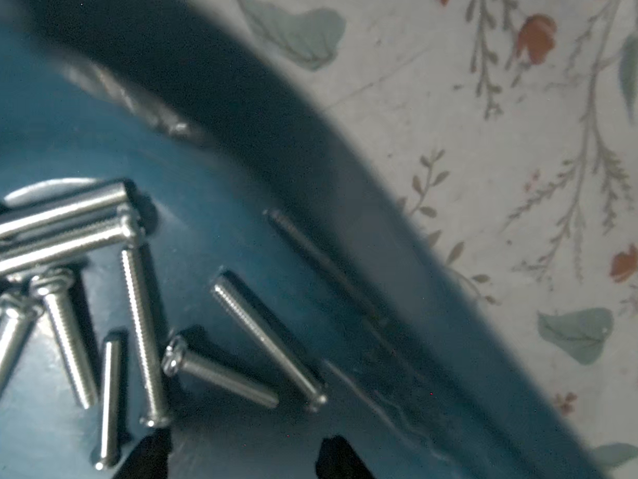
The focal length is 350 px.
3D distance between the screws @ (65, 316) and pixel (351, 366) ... 79 mm
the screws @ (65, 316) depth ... 72 mm
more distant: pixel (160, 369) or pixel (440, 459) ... pixel (440, 459)
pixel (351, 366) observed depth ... 107 mm
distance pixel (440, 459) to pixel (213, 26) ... 141 mm
